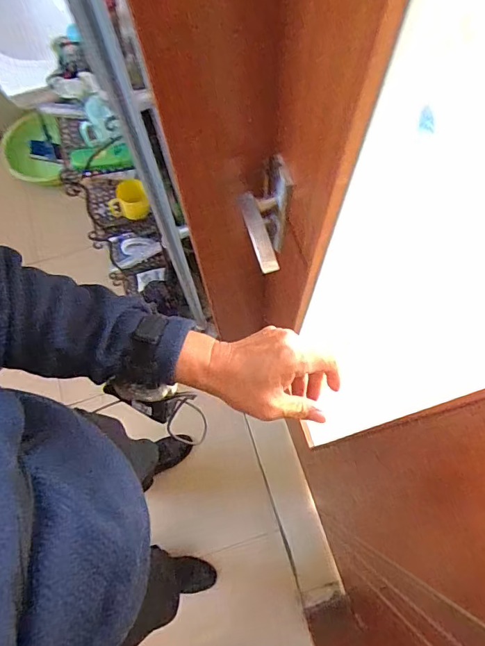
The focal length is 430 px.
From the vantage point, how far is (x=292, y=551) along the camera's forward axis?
51.78 inches

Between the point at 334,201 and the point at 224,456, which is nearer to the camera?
the point at 334,201

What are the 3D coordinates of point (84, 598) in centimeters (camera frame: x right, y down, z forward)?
(-13.3, 23.3, 36.3)

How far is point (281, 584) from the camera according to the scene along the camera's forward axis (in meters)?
1.303

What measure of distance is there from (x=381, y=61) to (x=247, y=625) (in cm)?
146.5

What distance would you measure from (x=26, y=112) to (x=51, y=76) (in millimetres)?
694

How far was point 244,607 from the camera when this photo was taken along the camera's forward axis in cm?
129.5

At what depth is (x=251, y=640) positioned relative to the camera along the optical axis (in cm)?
125.9

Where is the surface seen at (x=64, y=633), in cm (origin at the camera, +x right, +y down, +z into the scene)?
(-14.3, 24.9, 34.5)

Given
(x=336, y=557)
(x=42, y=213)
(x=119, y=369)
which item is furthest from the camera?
(x=42, y=213)

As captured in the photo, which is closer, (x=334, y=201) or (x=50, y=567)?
(x=50, y=567)

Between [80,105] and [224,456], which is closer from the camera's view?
[80,105]

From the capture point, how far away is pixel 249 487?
4.460ft

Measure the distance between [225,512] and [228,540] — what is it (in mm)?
84

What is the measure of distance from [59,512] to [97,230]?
3.116 ft

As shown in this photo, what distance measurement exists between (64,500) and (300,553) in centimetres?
114.1

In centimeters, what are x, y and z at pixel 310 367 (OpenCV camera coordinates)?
(6.1, 4.0, 38.4)

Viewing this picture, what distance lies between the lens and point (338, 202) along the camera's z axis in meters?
0.416

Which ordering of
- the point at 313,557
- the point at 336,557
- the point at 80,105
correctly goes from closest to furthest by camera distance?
the point at 80,105 < the point at 336,557 < the point at 313,557

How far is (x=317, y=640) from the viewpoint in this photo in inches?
48.30

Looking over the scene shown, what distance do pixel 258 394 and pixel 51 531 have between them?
0.202 metres

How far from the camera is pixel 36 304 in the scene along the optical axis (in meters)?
0.381

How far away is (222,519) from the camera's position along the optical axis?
1363mm
